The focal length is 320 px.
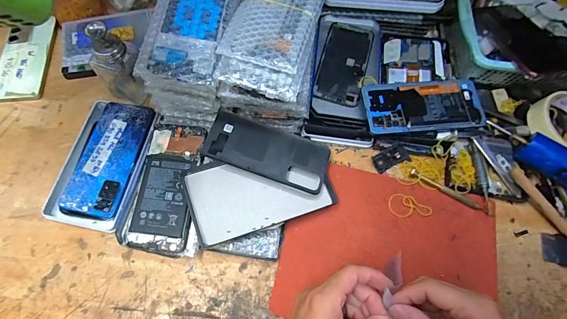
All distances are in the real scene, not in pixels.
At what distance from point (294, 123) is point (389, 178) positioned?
0.14m

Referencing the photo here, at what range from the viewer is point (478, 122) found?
16.77 inches

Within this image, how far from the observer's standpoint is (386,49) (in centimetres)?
47.2

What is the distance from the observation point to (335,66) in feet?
1.50

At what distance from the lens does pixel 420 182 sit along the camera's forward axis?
0.43 meters

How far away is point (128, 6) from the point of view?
0.51m

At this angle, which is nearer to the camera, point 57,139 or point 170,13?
point 170,13

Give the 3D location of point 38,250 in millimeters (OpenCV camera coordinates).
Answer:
(-305, 113, 371)

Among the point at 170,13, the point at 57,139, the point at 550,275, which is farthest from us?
the point at 57,139

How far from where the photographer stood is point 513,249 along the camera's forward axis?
402mm

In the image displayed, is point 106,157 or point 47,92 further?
point 47,92

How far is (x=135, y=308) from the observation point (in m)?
0.35

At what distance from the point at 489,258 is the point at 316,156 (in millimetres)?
235

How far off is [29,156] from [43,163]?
0.02 metres

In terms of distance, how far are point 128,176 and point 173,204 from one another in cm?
7.8

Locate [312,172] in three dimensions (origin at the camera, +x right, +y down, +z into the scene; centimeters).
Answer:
(3.5, 1.6, 40.2)

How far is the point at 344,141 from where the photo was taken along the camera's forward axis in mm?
447

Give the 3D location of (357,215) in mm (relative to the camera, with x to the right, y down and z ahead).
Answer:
(92, 71, 409)

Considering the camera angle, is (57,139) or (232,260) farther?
(57,139)

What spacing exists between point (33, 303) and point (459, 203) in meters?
0.53

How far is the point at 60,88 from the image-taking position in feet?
1.52

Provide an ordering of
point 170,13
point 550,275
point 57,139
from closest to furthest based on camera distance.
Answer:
point 170,13
point 550,275
point 57,139

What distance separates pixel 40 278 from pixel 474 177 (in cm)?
55.1
